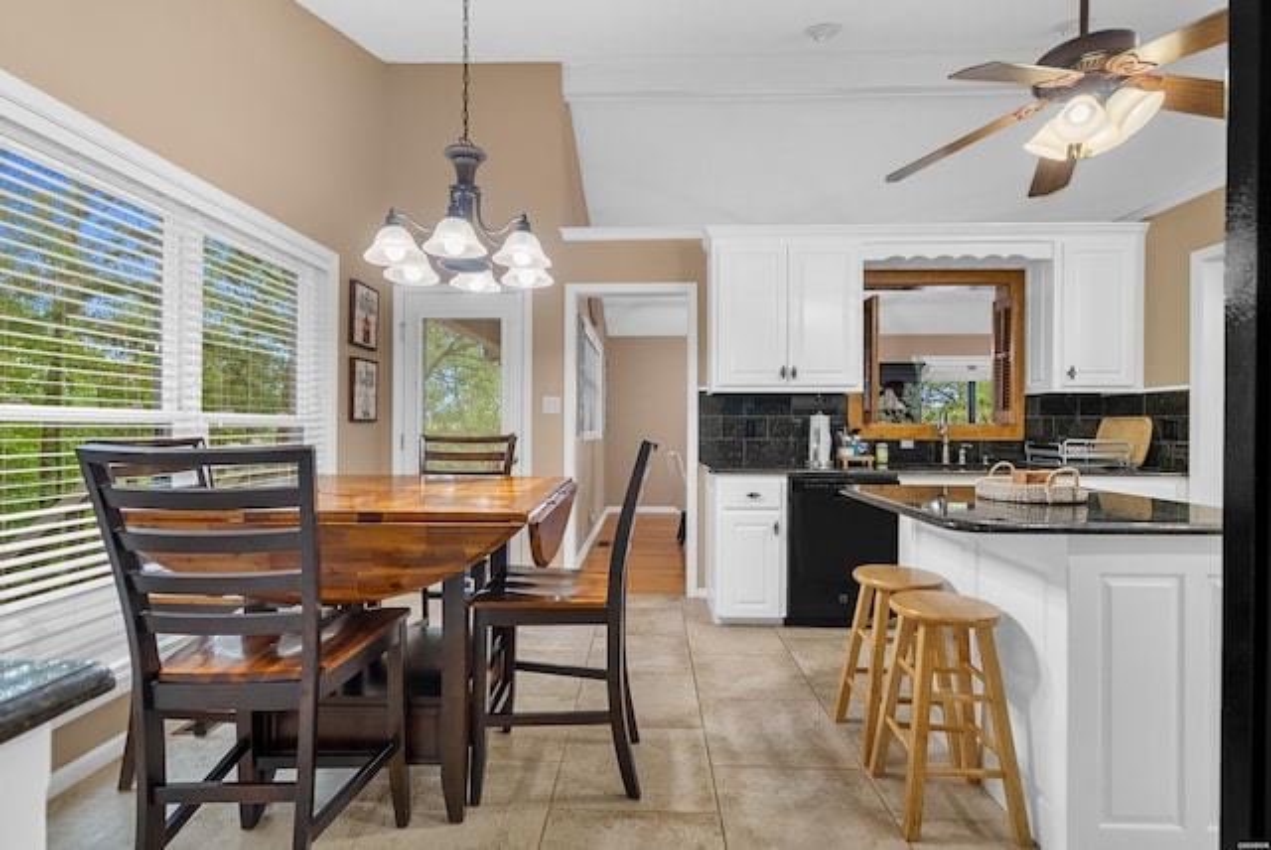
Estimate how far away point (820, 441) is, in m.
3.89
